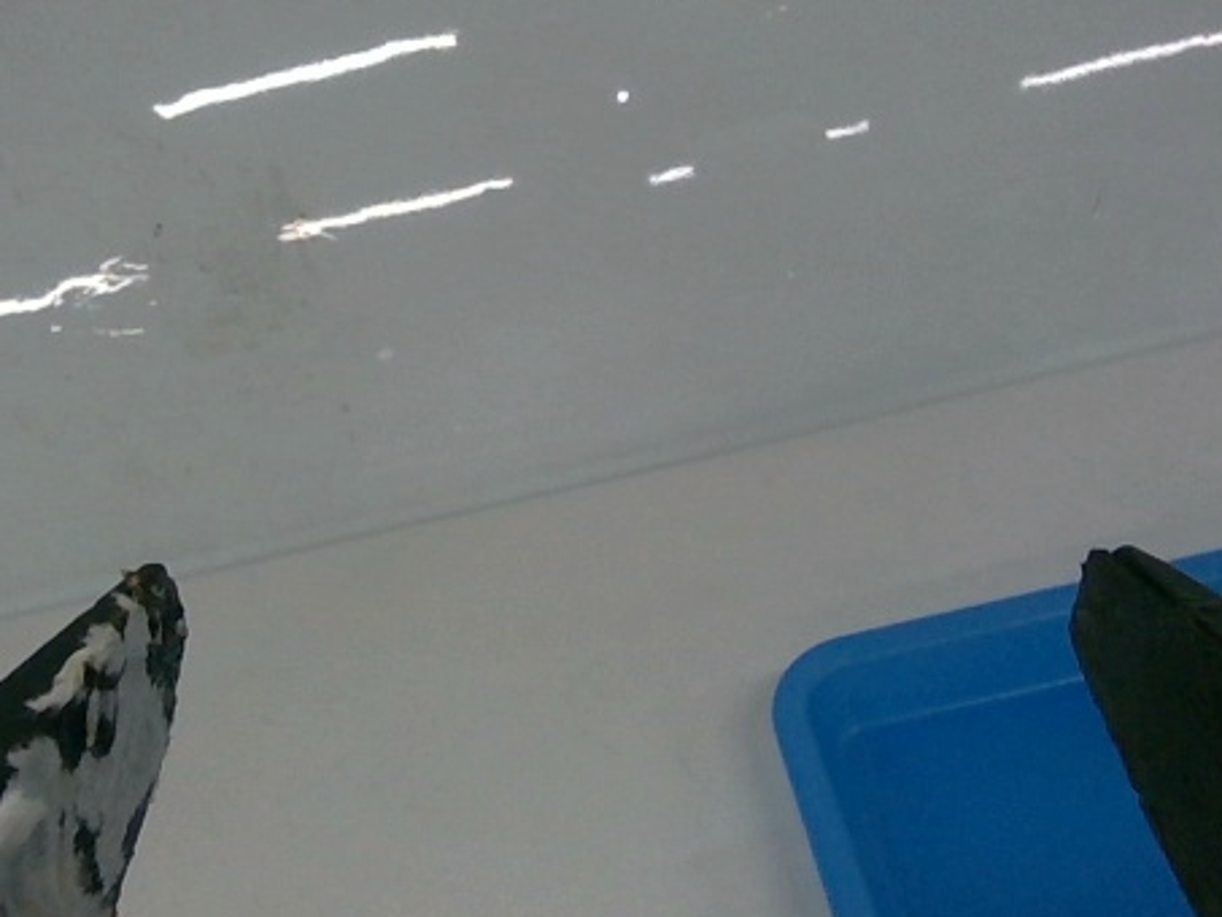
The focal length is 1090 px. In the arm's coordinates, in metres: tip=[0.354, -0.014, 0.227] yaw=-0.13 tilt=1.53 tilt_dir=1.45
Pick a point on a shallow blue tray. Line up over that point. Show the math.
Shallow blue tray: pixel (983, 840)
Spot straight below the gripper: below the image
Error right in the image ~ 0.083 m
Error up in the image ~ 0.155 m
Image right, in the arm's axes = (cos(yaw), sin(yaw)) = (cos(-0.13), sin(-0.13)) = (0.992, -0.130)
Image up, in the arm's axes = (-sin(yaw), cos(yaw)) = (0.130, 0.992)
Move = error right * image right + error up * image up = 0.083 * (0.992, -0.130) + 0.155 * (0.130, 0.992) = (0.102, 0.143) m
New position = tip + move = (0.354, -0.014) + (0.102, 0.143) = (0.456, 0.129) m
Length of the move = sqrt(0.102**2 + 0.143**2) = 0.176 m
Lined up already (within 0.02 m)? 0.176 >= 0.02, so no
